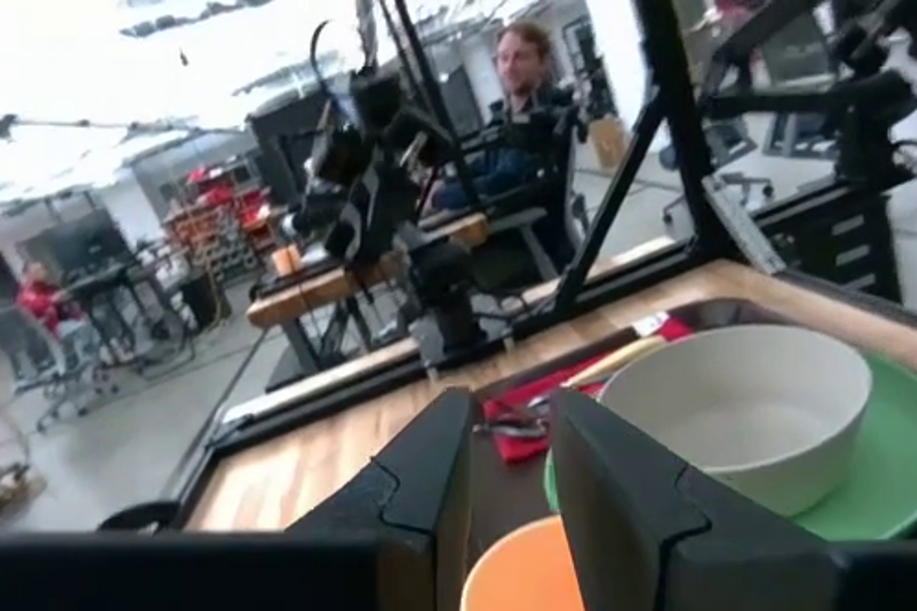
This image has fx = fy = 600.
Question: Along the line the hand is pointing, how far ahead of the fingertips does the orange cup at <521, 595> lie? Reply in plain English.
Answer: Estimated 14.3 cm.

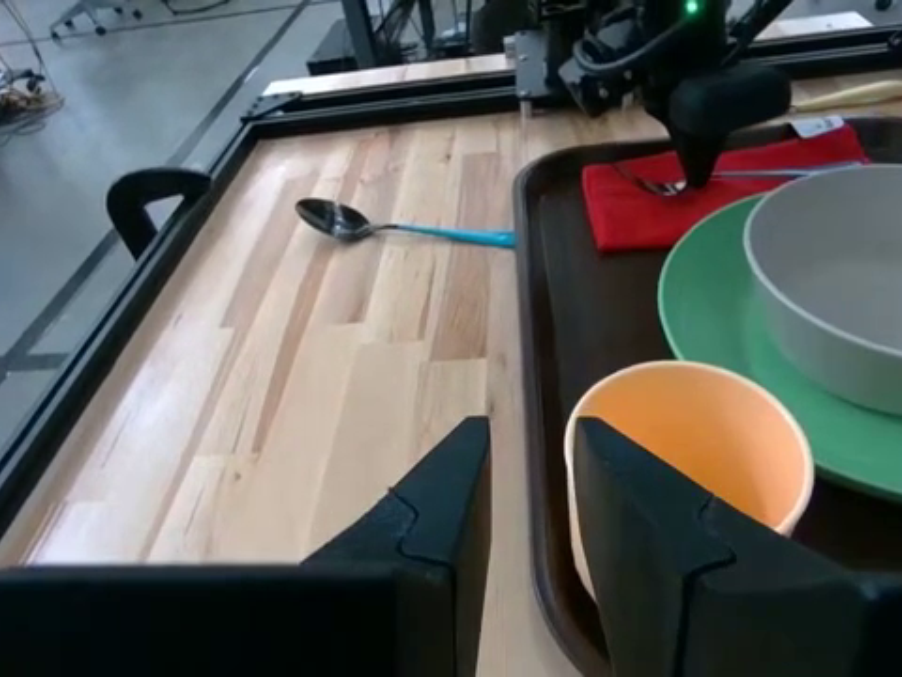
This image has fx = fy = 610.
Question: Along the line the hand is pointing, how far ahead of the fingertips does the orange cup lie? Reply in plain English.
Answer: Estimated 13.8 cm.

